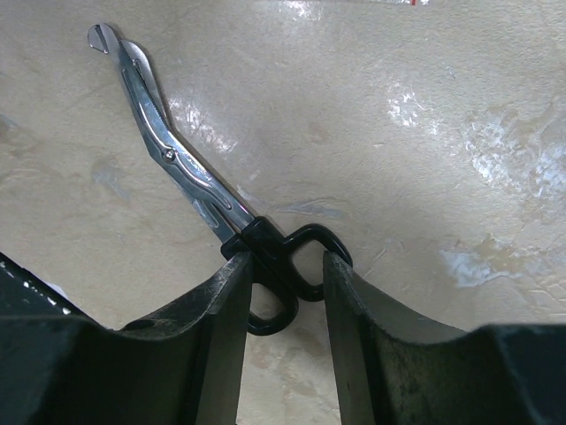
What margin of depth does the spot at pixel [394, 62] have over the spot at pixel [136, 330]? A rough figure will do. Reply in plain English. I'd say 0.06 m.
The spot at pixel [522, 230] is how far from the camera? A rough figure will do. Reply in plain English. That's 0.14 m.
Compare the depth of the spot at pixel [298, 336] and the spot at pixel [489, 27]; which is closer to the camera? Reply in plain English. The nearer one is the spot at pixel [489, 27].
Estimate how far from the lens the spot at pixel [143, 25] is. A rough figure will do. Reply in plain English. 0.14 m from the camera.
